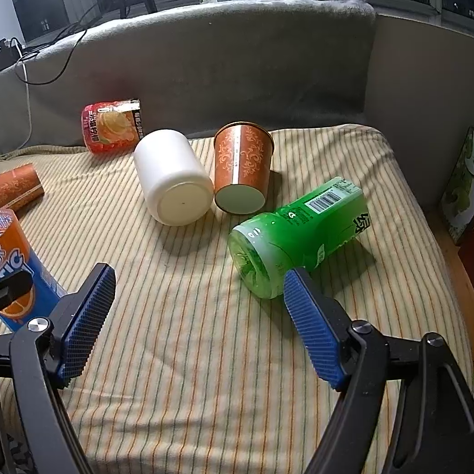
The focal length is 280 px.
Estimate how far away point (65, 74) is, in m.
0.43
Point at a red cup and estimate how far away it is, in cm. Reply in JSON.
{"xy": [112, 127], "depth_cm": 41.0}
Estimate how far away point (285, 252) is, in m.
0.19
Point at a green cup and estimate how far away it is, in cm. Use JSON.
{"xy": [300, 237], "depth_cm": 19.5}
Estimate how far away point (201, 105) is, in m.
0.46
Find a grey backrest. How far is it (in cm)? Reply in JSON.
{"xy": [241, 59], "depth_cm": 39.5}
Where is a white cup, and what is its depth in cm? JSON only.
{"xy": [173, 182], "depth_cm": 26.2}
